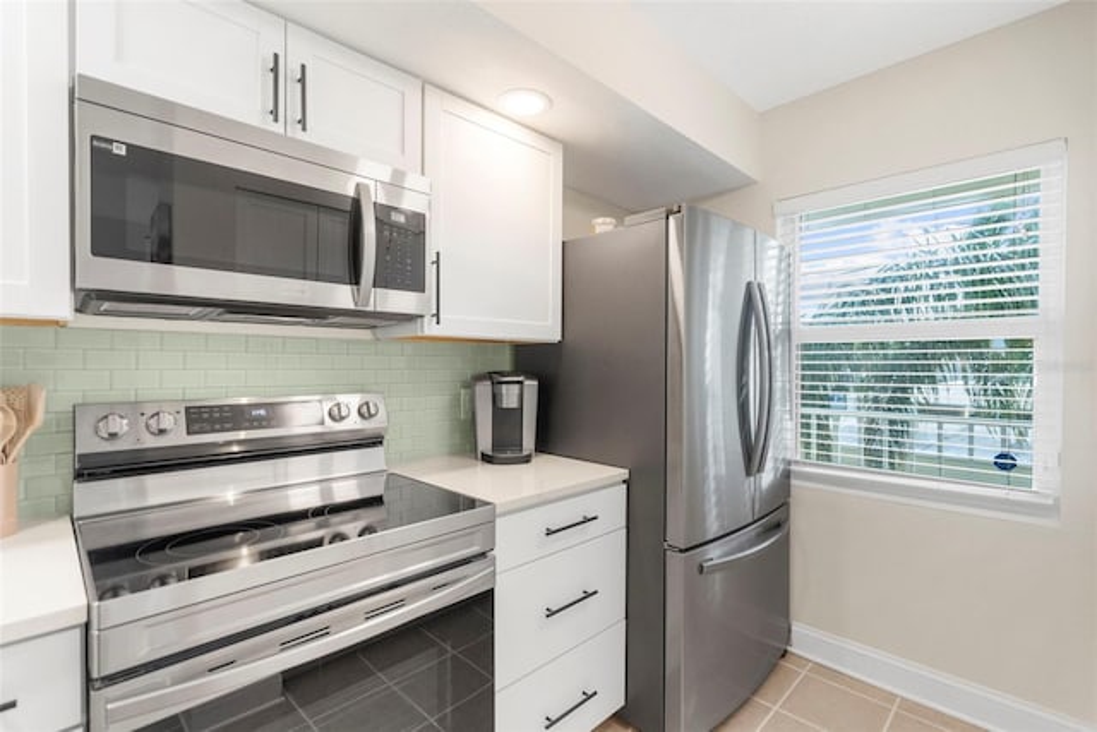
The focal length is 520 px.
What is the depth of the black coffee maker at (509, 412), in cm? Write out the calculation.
Edge pixels: (506, 372), (505, 464)
Real size ≈ 35.5 cm
Size in pixels = √((506 - 505)² + (464 - 372)²) = 92 px
Distance from the camera = focal length × real size / size in pixels = 520 × 35.5 / 92 = 200.7 cm
